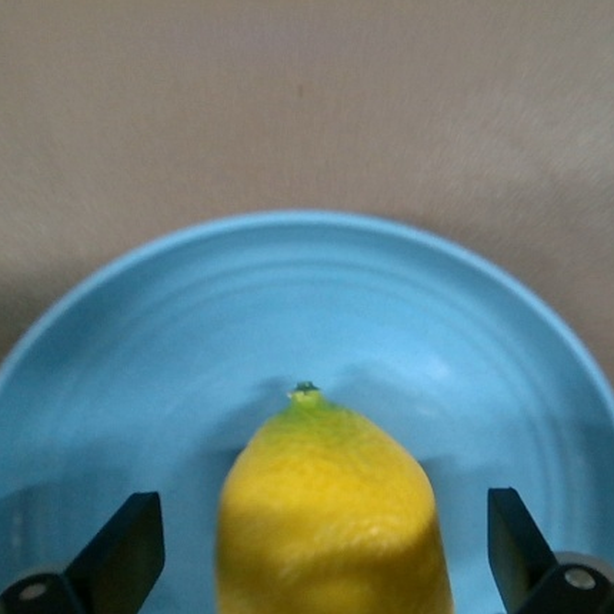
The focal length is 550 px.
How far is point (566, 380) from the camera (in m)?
0.17
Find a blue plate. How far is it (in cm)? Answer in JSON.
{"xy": [290, 310], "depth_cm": 16.6}
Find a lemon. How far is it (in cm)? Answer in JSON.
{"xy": [333, 524], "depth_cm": 12.8}
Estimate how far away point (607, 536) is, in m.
0.17
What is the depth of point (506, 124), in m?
0.17
